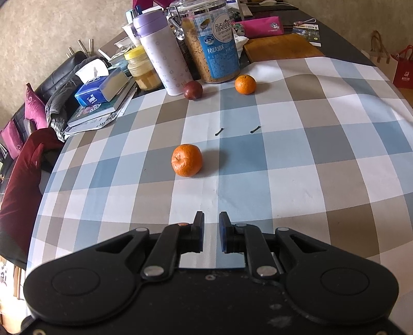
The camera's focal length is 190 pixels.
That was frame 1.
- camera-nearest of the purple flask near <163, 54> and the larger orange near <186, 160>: the larger orange
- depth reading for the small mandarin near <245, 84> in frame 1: 30.3 centimeters
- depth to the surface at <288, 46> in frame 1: 36.3 centimeters
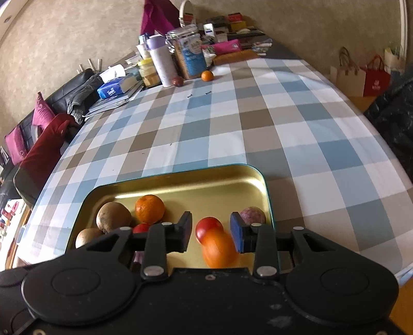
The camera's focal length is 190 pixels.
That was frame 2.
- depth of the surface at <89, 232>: 22.5 centimeters
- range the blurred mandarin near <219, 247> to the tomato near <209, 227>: 4.1 centimeters
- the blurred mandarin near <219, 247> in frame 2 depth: 16.8 centimeters
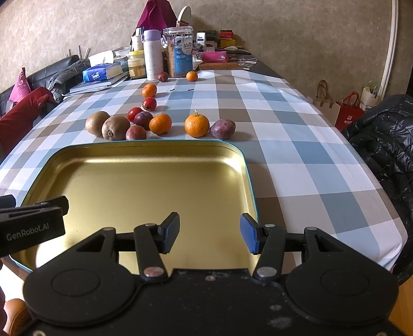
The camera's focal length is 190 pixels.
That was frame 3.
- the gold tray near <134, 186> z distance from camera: 24.1 centimeters
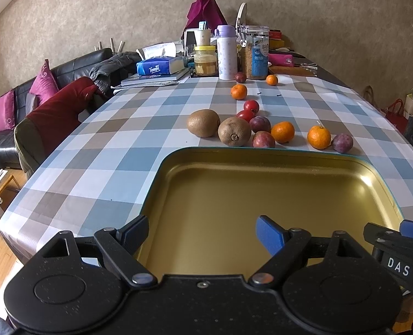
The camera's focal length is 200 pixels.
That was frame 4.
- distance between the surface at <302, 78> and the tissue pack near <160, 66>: 51.4 centimeters
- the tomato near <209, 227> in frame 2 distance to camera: 20.7 centimeters
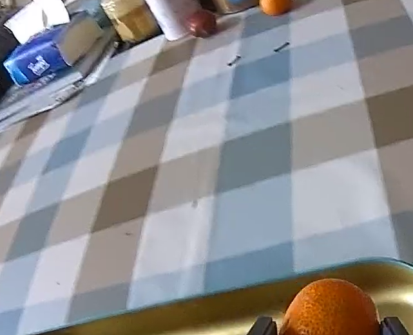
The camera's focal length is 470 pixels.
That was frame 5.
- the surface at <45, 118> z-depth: 69.4 centimeters
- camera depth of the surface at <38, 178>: 55.8 centimeters
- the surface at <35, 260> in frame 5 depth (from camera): 43.9 centimeters
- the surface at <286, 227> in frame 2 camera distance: 21.3 centimeters
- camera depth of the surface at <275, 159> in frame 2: 28.9 centimeters
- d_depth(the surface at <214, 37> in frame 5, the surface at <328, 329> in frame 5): 47.9 centimeters
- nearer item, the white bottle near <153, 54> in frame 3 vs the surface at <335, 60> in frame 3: the white bottle near <153, 54> in frame 3
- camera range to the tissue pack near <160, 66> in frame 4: 67.0 centimeters
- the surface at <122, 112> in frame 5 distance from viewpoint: 56.6 centimeters
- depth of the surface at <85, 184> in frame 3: 23.9 centimeters
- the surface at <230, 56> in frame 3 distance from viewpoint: 98.4 centimeters
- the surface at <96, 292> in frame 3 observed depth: 4.0 centimeters
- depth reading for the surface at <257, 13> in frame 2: 118.4 centimeters
